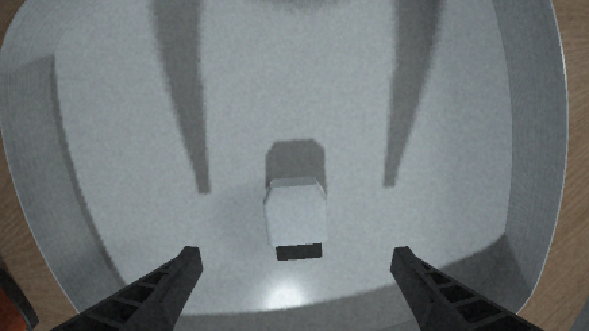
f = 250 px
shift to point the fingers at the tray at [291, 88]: Left by 2 millimeters / up by 64 millimeters.
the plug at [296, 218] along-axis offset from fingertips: 7 millimeters.
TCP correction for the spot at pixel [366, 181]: Right by 31 millimeters / up by 25 millimeters.
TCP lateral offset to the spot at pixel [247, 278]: Left by 25 millimeters.
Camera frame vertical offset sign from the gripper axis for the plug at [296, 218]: Up.
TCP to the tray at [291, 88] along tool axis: 21 millimeters.
